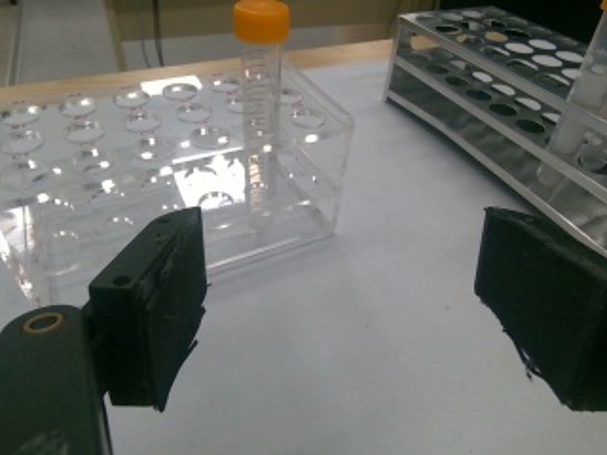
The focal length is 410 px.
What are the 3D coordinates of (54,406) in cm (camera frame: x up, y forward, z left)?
(-2.1, 4.7, 2.9)

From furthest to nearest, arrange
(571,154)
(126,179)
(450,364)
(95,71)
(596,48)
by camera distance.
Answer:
1. (95,71)
2. (571,154)
3. (596,48)
4. (450,364)
5. (126,179)

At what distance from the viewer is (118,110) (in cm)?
19.1

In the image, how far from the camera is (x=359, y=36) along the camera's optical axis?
5.696 ft

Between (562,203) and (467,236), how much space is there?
59 mm

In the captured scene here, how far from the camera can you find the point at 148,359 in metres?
0.068

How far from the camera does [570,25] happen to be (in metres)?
1.083

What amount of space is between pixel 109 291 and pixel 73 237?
123 millimetres

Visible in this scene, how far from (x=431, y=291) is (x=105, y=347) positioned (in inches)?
7.09

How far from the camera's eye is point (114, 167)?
0.160 m

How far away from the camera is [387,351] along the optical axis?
0.187 metres

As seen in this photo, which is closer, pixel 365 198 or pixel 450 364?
pixel 450 364

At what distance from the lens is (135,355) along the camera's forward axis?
0.067 meters

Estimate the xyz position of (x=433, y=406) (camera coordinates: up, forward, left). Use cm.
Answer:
(-7.4, 17.0, -5.4)

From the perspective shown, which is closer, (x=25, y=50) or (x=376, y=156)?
(x=376, y=156)

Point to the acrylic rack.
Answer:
[88, 190]

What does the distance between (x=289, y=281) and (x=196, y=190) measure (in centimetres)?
6.7

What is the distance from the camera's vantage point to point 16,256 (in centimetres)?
15.5
